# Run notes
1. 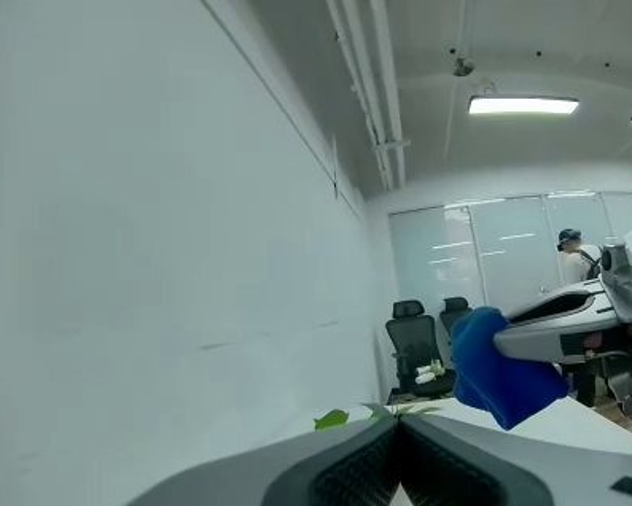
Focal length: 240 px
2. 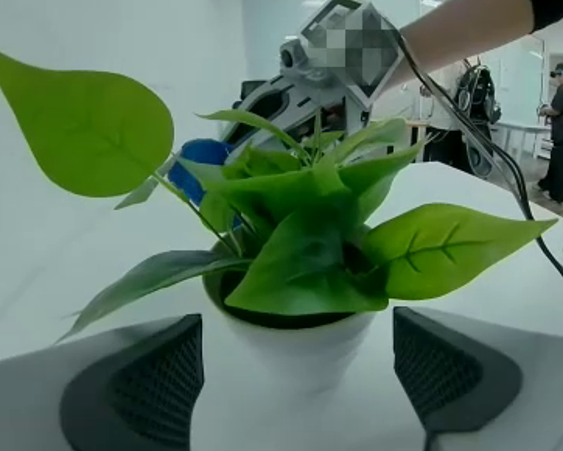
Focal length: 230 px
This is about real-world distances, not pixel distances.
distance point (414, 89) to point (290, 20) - 158 cm
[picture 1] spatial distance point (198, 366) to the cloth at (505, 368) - 56 cm
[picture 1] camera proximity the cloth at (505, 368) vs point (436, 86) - the cloth at (505, 368)
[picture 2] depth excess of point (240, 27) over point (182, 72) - 83 cm
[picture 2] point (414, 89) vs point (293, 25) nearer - point (293, 25)
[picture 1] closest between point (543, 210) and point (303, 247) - point (303, 247)
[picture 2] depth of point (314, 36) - 18 cm
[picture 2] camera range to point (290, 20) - 184 cm
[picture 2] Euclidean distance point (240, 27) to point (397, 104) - 189 cm
